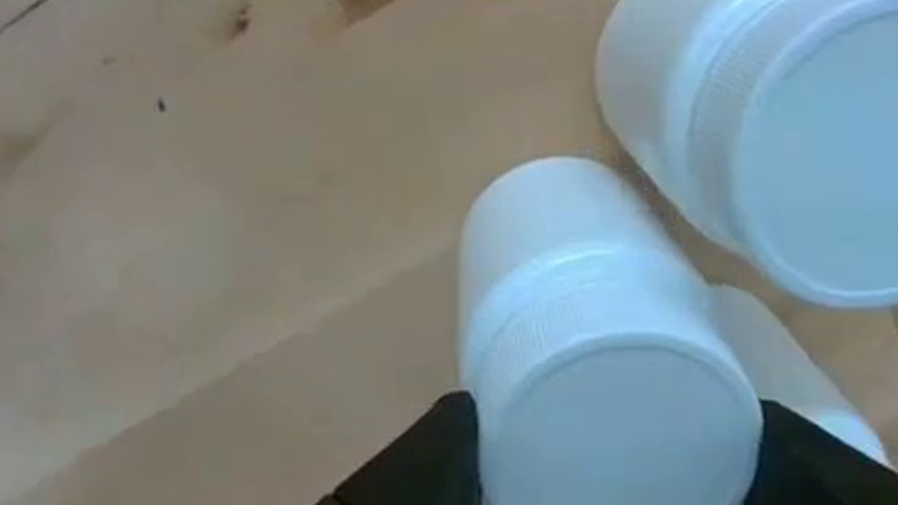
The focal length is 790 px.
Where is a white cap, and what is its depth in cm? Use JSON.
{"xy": [603, 379], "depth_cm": 9.2}
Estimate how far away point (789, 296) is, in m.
0.17
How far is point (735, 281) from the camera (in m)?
0.17
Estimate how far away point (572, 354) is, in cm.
9.0
